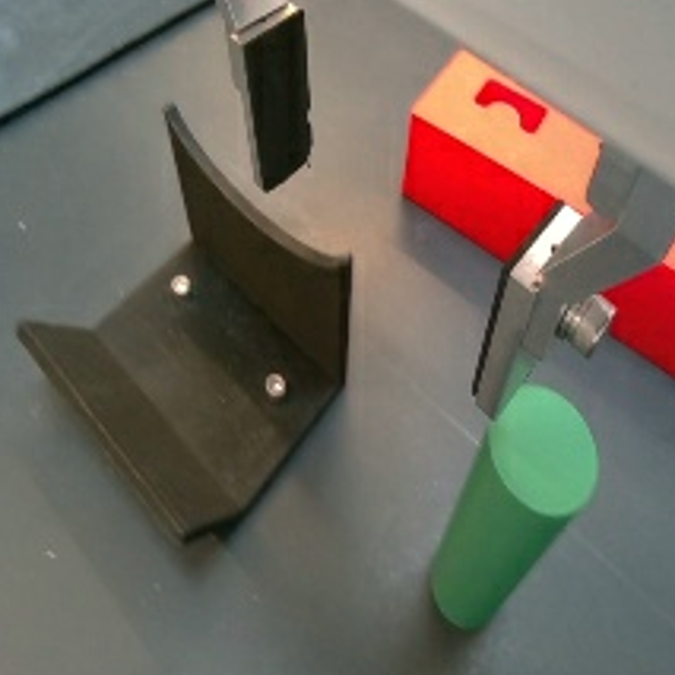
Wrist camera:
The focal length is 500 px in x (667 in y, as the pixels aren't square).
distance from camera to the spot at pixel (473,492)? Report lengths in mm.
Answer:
159 mm.
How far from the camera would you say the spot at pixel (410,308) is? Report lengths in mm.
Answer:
294 mm.
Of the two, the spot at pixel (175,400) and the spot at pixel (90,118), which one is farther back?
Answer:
The spot at pixel (90,118).
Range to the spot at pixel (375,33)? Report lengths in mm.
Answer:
430 mm.
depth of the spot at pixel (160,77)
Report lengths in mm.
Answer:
392 mm.
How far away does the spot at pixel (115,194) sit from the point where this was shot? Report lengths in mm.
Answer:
332 mm.
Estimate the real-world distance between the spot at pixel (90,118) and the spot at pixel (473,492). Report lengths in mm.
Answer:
343 mm.
